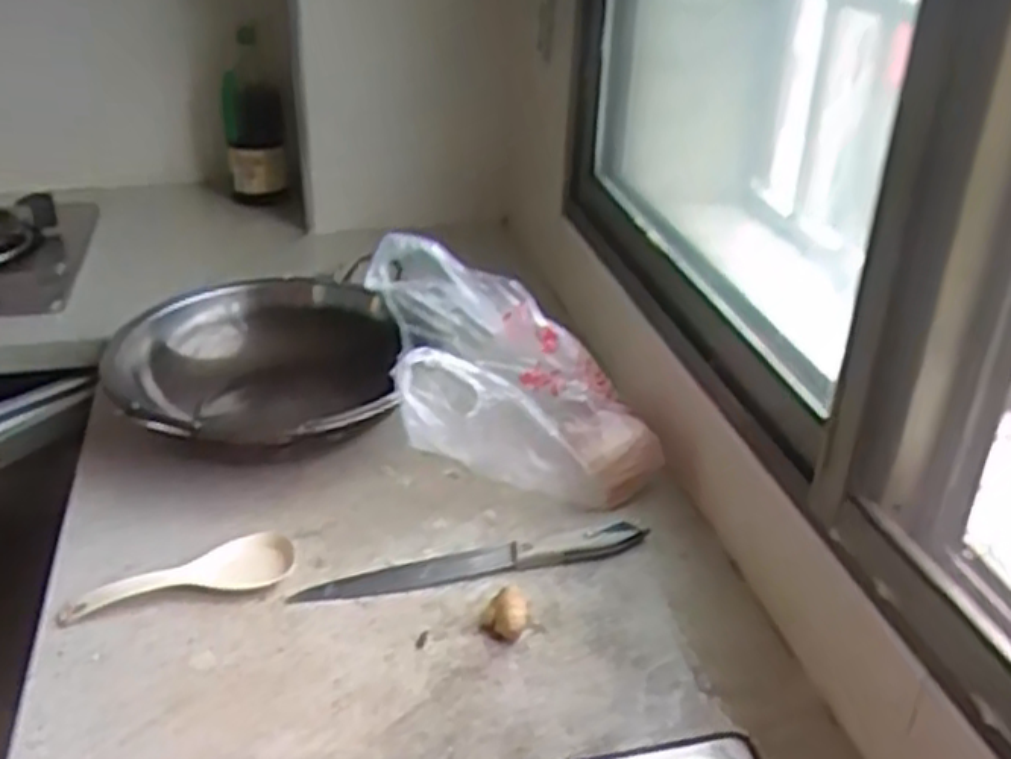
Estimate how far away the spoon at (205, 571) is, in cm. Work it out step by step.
Edges: (60, 610), (295, 552)
Real span across the view ≈ 20.5 cm
Span in the image = √((295 - 60)² + (610 - 552)²) = 242 px
Focal length ≈ 1000 px
Depth = focal length × real span / span in the image = 1000 × 20.5 / 242 = 84.7 cm
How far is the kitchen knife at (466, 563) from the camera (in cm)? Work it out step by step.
Edges: (285, 602), (647, 533)
Real span across the view ≈ 32.1 cm
Span in the image = √((647 - 285)² + (602 - 533)²) = 369 px
Depth = focal length × real span / span in the image = 1000 × 32.1 / 369 = 87.0 cm
